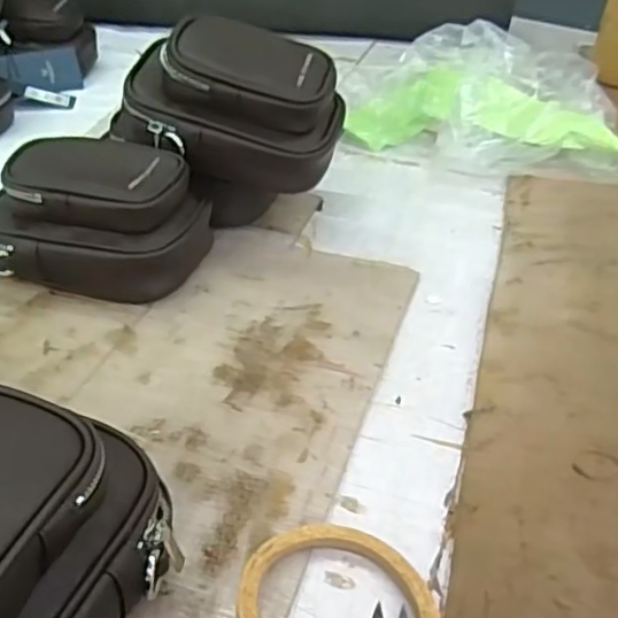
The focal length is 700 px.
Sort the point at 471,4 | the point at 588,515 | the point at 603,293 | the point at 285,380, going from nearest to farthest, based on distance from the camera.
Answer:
the point at 588,515 → the point at 285,380 → the point at 603,293 → the point at 471,4

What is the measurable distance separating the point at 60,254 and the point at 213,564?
0.912ft

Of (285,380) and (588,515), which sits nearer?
(588,515)

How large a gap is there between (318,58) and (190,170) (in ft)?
0.462

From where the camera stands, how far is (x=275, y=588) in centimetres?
33.0

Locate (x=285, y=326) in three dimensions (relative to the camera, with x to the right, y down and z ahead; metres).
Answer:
(-0.019, 0.016, 0.516)

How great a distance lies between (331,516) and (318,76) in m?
0.362

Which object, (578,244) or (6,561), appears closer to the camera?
(6,561)

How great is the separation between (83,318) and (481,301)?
0.313 meters

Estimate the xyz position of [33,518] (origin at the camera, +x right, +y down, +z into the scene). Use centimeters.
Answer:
(-10.1, 7.7, 24.2)

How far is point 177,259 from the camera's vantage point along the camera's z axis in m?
0.533

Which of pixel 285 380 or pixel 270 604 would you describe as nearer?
pixel 270 604

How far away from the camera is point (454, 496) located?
40.0 cm

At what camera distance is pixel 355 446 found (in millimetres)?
426

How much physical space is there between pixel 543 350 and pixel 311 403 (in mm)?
180

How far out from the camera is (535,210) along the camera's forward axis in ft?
2.335

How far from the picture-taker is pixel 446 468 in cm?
42.0

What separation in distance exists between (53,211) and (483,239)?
385 millimetres

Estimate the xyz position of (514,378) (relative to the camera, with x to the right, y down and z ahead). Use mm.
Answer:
(138, 50, 491)

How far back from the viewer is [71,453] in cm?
27.6

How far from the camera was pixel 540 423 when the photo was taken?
1.461ft

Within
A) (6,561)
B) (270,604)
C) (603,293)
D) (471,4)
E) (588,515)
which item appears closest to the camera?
(6,561)

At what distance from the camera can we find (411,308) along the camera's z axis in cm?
56.6
